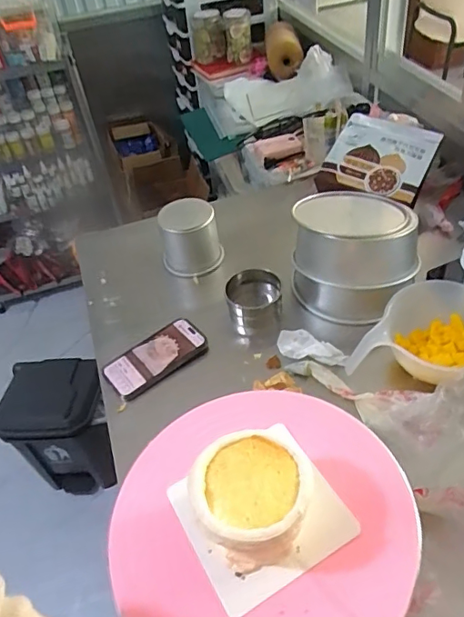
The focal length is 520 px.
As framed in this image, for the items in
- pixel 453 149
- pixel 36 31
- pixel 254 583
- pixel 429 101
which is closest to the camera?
pixel 254 583

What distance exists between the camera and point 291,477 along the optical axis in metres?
0.46

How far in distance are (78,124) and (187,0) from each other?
595 millimetres

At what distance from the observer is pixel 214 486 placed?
462mm

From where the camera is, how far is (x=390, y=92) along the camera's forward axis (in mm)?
1302

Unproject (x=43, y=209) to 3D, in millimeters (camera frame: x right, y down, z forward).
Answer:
(-630, -332, 1771)

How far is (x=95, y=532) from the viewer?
4.482ft

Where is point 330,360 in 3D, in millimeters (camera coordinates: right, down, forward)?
(145, 76, 759)

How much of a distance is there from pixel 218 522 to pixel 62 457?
994 millimetres

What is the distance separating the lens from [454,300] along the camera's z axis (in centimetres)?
77.6

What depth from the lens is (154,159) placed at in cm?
177.8

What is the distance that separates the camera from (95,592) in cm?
132.0

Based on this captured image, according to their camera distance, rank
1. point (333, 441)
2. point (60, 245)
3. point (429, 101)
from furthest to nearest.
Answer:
point (60, 245), point (429, 101), point (333, 441)

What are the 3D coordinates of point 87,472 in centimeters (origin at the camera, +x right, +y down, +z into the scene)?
(-37.9, 43.1, 139.6)

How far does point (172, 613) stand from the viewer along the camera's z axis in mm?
458

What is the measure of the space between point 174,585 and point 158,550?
0.04 meters

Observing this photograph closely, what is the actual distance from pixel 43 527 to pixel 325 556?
1.19 m

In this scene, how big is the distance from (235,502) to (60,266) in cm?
160.7

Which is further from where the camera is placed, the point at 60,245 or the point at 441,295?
the point at 60,245

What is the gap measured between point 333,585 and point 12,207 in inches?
64.40

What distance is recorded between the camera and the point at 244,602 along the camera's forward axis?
1.486 feet

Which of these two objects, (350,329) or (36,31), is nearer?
(350,329)
